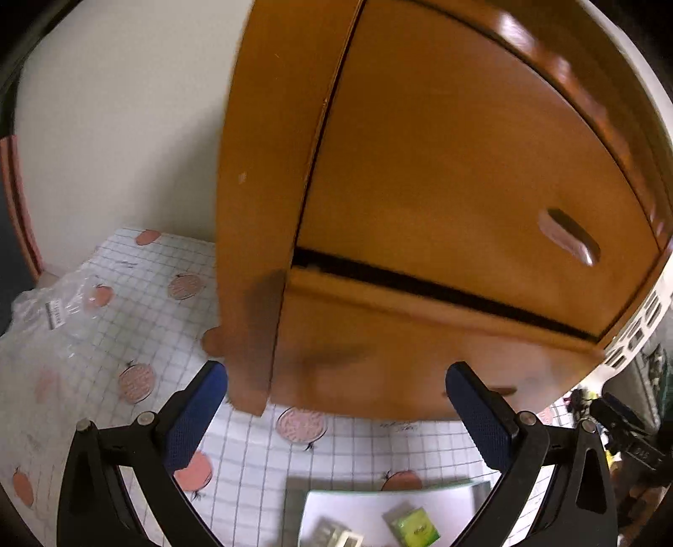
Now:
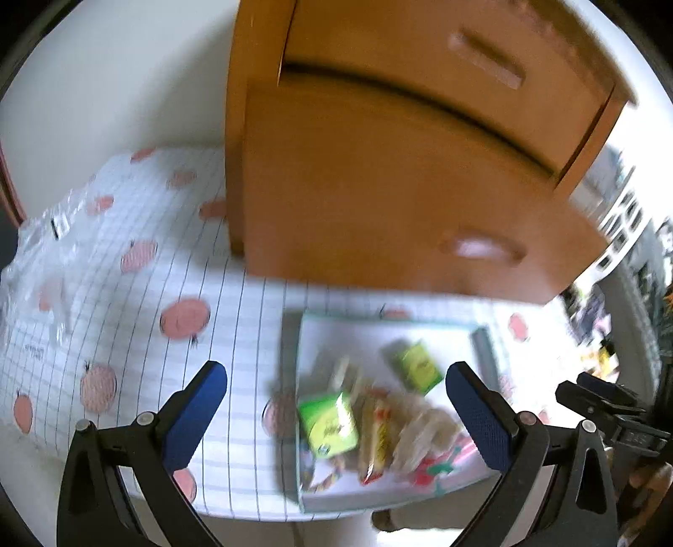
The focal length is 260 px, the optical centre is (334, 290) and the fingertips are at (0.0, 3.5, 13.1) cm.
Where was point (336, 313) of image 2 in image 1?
[341, 485]
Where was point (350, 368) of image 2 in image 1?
[350, 538]
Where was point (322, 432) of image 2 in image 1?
out of view
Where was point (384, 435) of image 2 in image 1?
out of view
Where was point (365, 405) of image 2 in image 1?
out of view
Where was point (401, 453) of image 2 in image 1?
out of view
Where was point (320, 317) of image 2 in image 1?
[326, 491]
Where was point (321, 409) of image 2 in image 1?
out of view
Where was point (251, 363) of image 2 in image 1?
[253, 523]
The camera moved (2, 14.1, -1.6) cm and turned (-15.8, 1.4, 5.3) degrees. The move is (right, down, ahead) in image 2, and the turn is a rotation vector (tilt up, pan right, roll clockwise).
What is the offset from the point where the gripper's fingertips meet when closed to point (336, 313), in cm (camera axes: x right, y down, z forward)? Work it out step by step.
In image 1: (341, 485)
Lens distortion: too large to triangulate
Depth ~ 35.5 cm
Right of the camera = (x - centre x) * depth / focal length = (336 - 334) * 35.5 / 260 = 0.3 cm
Down from the camera = (y - centre y) * depth / focal length = (313 - 290) * 35.5 / 260 = 3.1 cm
Offset = (right, down, depth) - fingertips = (0.3, 3.1, 35.5) - (0.0, 3.5, 13.1) = (0.3, -0.4, 22.4) cm
Would the fingertips close on that exact spot? no
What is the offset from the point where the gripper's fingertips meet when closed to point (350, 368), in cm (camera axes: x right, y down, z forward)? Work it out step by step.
In image 1: (350, 538)
Lens distortion: too large to triangulate
Depth ~ 29.7 cm
Right of the camera ~ 1.9 cm
Down from the camera ~ 9.2 cm
Offset = (right, down, depth) - fingertips = (1.9, 9.2, 29.7) - (0.0, 3.5, 13.1) = (1.9, 5.7, 16.6) cm
Would the fingertips close on that exact spot? no
